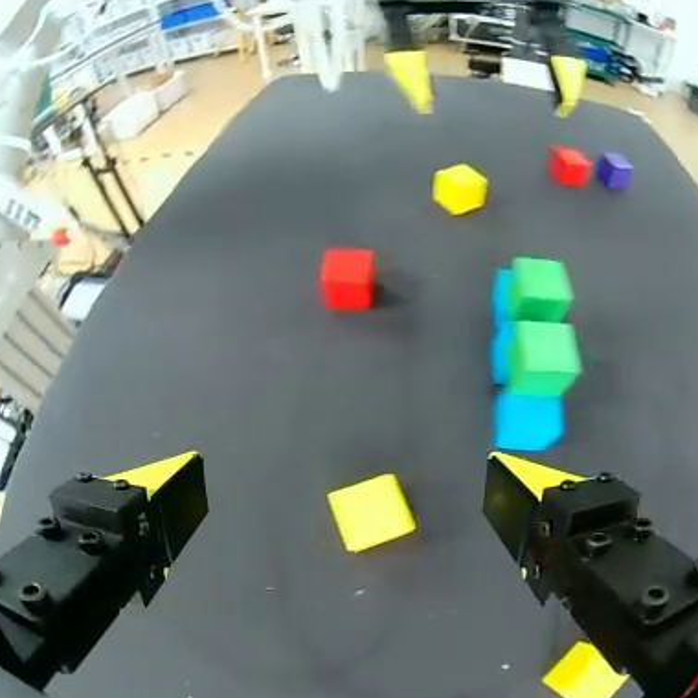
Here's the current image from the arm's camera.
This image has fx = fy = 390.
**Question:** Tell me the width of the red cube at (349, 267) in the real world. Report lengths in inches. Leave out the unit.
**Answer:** 1.4

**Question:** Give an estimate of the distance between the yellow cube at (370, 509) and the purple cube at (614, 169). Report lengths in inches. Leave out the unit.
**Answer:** 16.2

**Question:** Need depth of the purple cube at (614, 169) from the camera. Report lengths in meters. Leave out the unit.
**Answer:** 0.333

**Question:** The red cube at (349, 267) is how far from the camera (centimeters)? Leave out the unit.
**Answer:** 25.5

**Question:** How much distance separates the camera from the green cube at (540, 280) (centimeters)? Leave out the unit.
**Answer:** 20.3

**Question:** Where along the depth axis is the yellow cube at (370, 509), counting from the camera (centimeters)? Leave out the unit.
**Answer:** 16.3

